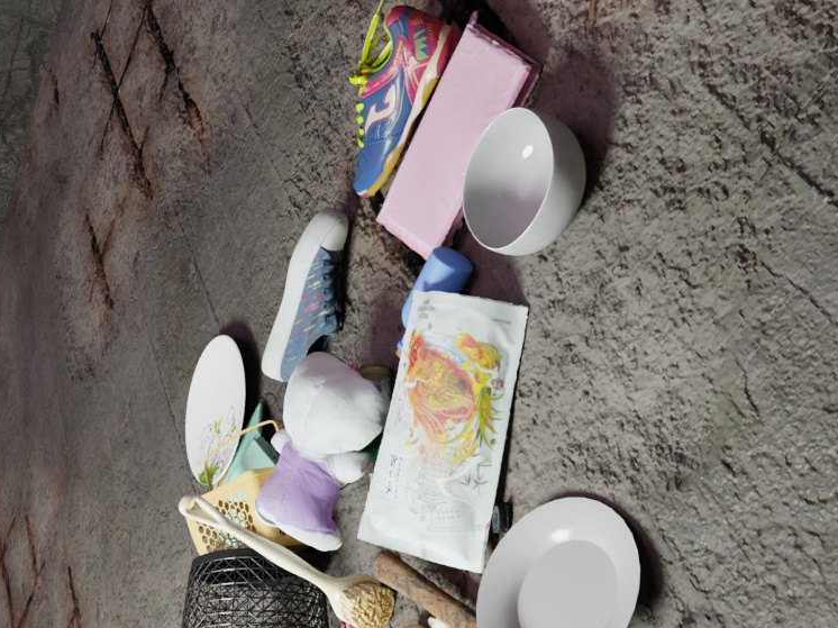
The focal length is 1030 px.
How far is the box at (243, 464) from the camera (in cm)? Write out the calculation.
Edges: (273, 422), (226, 514)
Actual size: about 14.9 cm
Apparent size = sqrt((273 - 226)^2 + (514 - 422)^2) = 103 px
Distance = focal length * actual size / apparent size = 1030 * 14.9 / 103 = 149.0 cm
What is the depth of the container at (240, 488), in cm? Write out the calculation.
Edges: (262, 421), (291, 547)
Actual size: about 16.7 cm
Apparent size = sqrt((291 - 262)^2 + (547 - 421)^2) = 129 px
Distance = focal length * actual size / apparent size = 1030 * 16.7 / 129 = 133.3 cm
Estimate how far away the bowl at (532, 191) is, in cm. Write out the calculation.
Edges: (524, 107), (524, 255)
Actual size: about 13.9 cm
Apparent size = 255 - 107 = 148 px
Distance = focal length * actual size / apparent size = 1030 * 13.9 / 148 = 96.7 cm
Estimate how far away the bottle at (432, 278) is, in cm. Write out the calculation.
Edges: (452, 248), (405, 329)
Actual size: about 10.1 cm
Apparent size = sqrt((452 - 405)^2 + (329 - 248)^2) = 94 px
Distance = focal length * actual size / apparent size = 1030 * 10.1 / 94 = 110.7 cm
